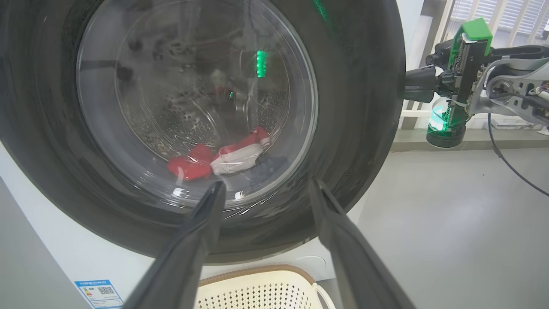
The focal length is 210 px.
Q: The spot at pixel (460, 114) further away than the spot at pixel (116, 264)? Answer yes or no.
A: no
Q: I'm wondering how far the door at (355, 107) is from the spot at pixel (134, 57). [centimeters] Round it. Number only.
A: 30
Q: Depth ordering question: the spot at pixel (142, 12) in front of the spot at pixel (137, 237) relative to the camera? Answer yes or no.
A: yes
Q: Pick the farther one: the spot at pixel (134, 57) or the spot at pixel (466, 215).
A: spot at pixel (466, 215)
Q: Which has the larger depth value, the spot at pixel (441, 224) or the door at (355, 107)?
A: spot at pixel (441, 224)
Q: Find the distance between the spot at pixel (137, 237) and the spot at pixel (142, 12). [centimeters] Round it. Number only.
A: 31
